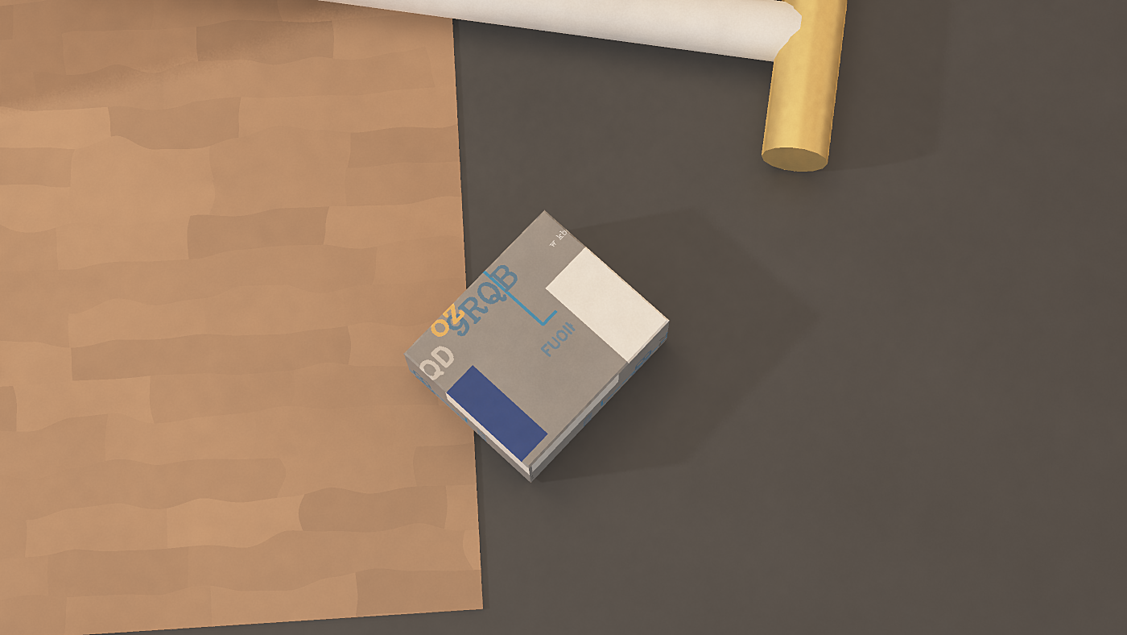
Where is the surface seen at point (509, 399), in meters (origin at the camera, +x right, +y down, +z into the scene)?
(-0.021, 0.032, 0.764)

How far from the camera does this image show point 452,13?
825 millimetres

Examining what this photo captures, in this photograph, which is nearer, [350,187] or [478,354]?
[478,354]

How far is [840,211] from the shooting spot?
2.679 ft

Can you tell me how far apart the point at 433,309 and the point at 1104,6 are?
0.31 meters

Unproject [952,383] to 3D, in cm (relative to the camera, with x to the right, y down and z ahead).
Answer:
(15.6, 2.6, 79.6)

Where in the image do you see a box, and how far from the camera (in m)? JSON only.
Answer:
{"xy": [537, 345], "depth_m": 0.770}

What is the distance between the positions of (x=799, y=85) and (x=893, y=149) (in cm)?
5.3

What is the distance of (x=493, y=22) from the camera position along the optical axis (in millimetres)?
827

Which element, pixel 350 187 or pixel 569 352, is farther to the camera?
pixel 350 187

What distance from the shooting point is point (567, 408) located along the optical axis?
0.76 meters

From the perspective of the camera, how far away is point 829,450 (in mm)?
790

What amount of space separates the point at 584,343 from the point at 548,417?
32 mm

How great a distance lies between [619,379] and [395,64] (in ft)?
0.56

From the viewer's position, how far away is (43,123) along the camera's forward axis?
82.9 centimetres

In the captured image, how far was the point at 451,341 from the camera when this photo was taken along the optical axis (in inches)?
30.35

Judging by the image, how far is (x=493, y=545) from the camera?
0.78m
